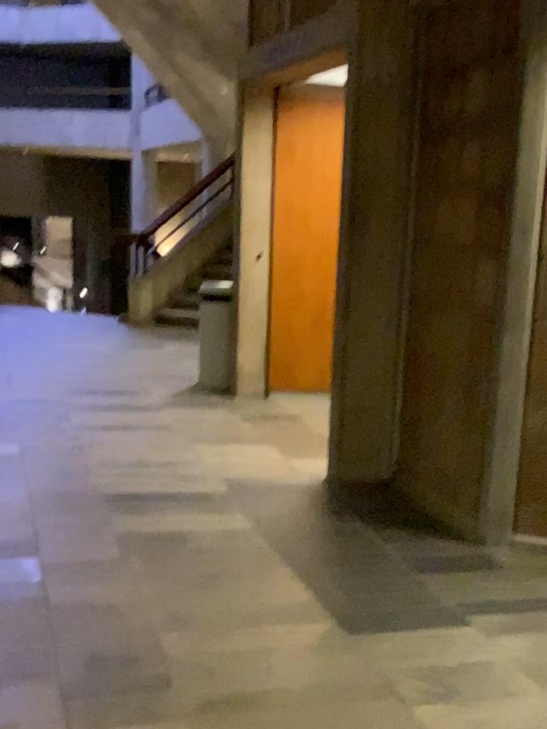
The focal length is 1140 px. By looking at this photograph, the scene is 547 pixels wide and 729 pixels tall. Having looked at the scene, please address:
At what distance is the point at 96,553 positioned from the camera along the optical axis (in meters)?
4.39

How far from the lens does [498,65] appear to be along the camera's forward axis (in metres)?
4.66

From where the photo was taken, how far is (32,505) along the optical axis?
5006mm

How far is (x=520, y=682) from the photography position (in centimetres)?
330

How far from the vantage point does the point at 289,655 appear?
3.45 m

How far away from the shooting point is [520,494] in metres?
4.59

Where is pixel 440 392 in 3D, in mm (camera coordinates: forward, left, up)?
(4958, -727, -122)

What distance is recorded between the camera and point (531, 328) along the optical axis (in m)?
4.49

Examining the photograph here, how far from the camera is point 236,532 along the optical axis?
4741mm

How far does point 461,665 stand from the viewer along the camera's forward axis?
341 cm
